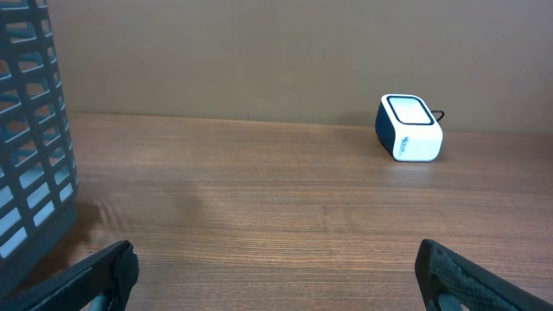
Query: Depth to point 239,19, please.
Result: Along the camera's viewing axis, point 239,19 is 52.9cm out.
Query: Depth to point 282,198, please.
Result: Along the camera's viewing axis, point 282,198 is 38.9cm out.
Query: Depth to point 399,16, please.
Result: Along the camera's viewing axis, point 399,16 is 53.1cm out.
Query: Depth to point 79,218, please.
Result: Along the camera's viewing axis, point 79,218 is 33.3cm out.
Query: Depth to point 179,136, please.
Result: Along the camera's viewing axis, point 179,136 is 52.9cm out.
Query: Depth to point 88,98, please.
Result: Along the camera's viewing axis, point 88,98 is 59.5cm out.
